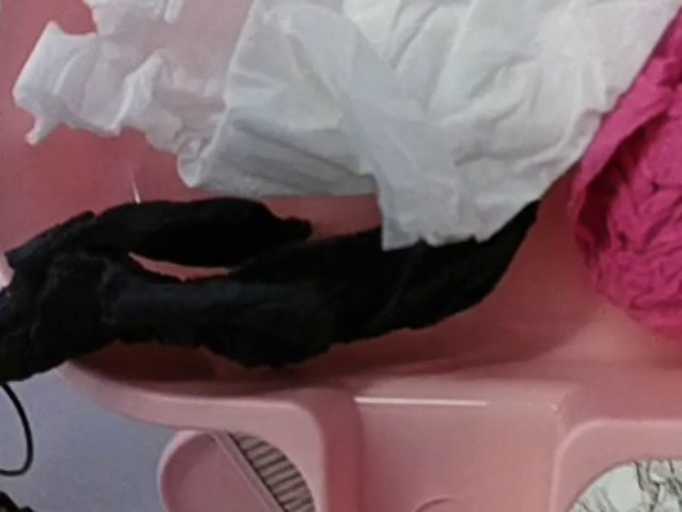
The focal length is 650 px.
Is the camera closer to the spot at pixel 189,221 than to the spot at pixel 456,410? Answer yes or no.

No

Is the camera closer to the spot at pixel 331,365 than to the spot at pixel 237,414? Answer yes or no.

No

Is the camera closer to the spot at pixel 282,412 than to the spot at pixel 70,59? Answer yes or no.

Yes

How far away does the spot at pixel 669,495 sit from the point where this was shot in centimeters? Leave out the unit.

35.1

